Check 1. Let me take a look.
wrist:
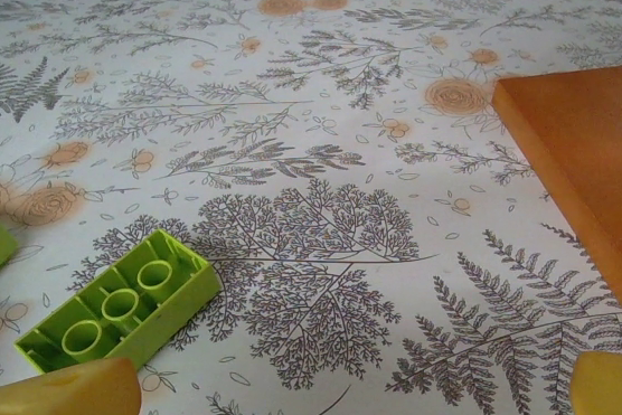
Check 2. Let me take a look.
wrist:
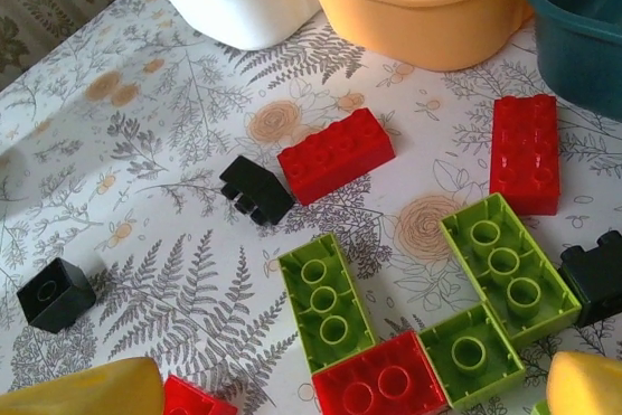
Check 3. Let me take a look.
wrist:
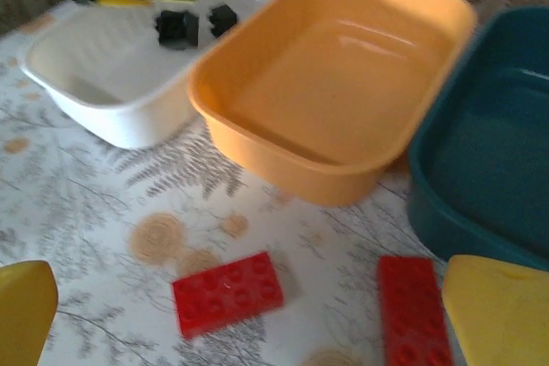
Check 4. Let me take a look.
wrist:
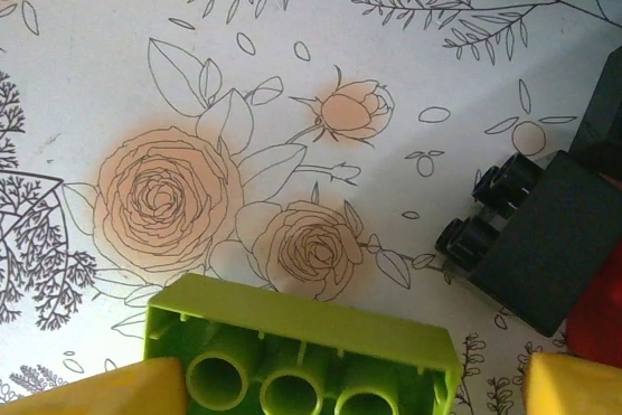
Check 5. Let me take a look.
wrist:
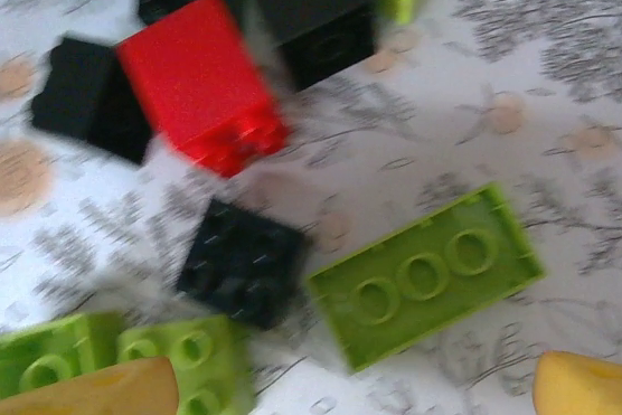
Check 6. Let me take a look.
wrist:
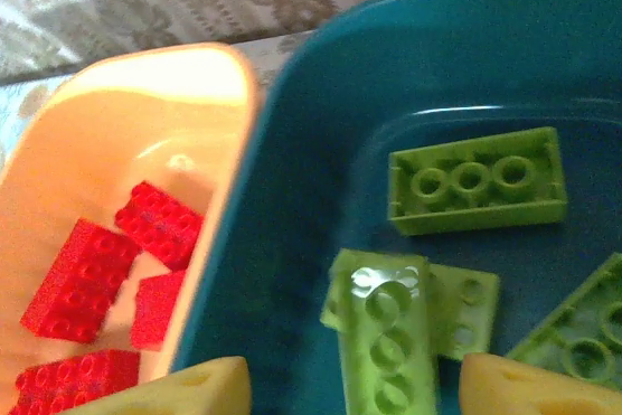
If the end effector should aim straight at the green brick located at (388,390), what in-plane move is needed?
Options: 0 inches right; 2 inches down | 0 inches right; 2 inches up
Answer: 0 inches right; 2 inches down
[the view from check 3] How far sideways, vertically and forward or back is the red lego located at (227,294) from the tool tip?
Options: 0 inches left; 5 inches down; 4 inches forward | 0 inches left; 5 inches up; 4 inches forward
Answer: 0 inches left; 5 inches down; 4 inches forward
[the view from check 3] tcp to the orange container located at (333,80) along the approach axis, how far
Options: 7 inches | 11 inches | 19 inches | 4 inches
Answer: 11 inches
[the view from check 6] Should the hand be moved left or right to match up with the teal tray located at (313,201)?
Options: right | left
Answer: left
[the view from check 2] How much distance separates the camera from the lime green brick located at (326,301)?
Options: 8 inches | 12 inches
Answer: 8 inches
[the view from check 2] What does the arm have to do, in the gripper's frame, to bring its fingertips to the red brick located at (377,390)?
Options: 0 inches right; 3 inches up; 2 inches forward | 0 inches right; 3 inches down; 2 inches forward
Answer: 0 inches right; 3 inches down; 2 inches forward
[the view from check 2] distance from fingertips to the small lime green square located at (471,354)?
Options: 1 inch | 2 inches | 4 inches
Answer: 4 inches
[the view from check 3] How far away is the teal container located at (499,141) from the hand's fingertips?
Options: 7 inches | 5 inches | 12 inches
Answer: 12 inches
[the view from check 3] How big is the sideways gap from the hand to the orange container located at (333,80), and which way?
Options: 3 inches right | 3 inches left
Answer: 3 inches right
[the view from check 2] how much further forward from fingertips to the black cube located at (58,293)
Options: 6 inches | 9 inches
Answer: 6 inches
